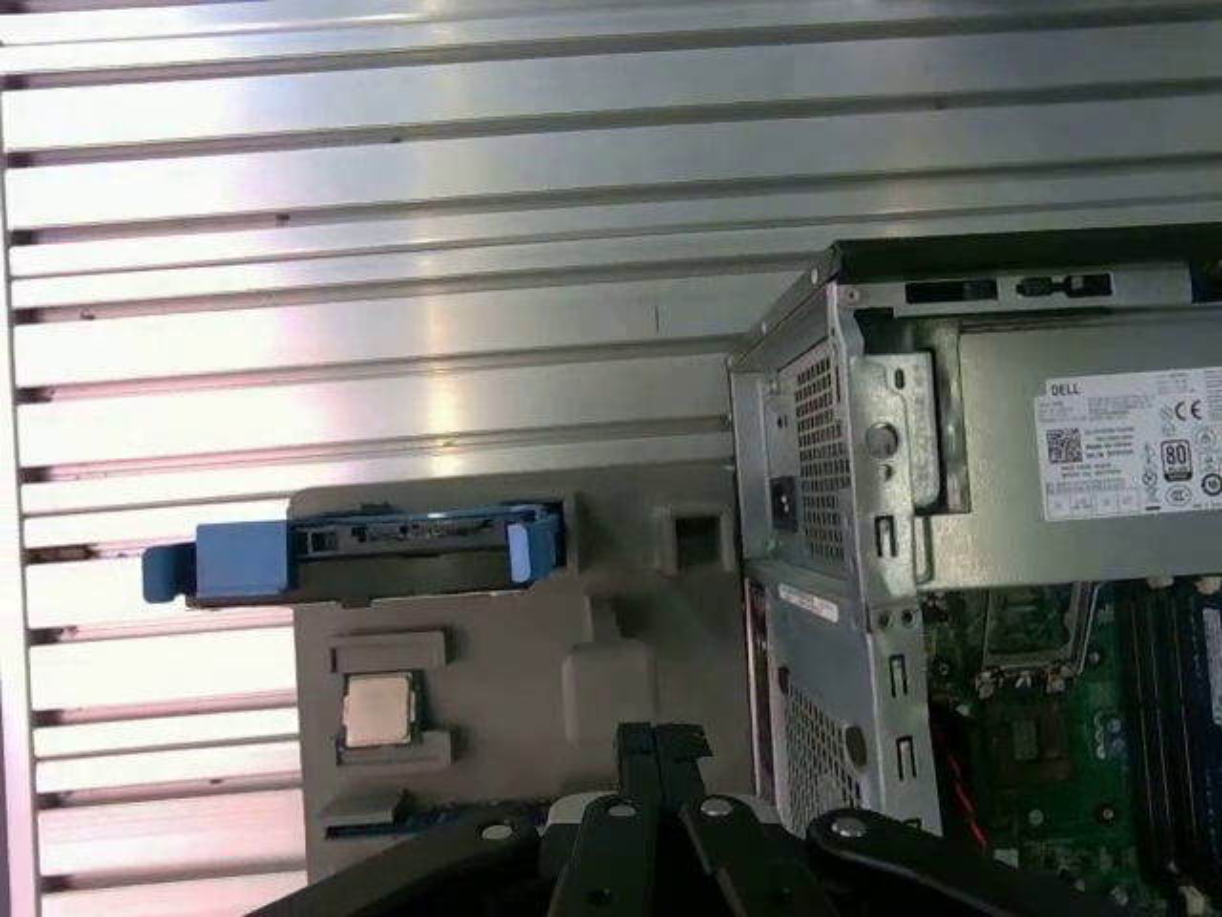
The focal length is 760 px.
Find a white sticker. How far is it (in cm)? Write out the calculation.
Position in the image: (1140, 446)
Endpoints: (1126, 372), (1136, 515)
Size in the image = √((1136 - 1126)² + (515 - 372)²) = 143 px
Actual size ≈ 4.3 cm
Depth = focal length · actual size / size in the image = 760 · 4.3 / 143 = 22.9 cm
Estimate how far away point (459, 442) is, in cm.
38.0
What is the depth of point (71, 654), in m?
0.37
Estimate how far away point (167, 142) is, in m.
0.38
